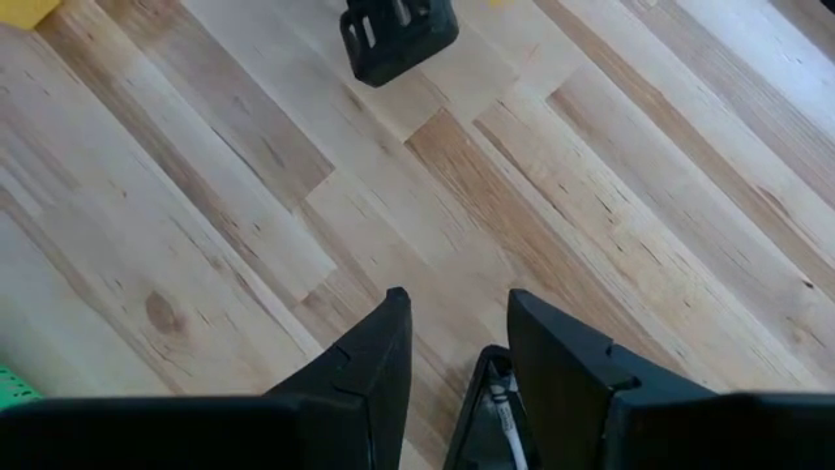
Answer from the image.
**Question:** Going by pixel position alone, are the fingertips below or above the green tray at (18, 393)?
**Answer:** above

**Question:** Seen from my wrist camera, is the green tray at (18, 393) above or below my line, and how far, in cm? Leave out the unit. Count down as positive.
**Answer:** +13.5

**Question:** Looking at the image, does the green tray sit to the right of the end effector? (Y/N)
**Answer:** N

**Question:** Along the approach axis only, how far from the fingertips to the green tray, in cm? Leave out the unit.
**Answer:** 12.2

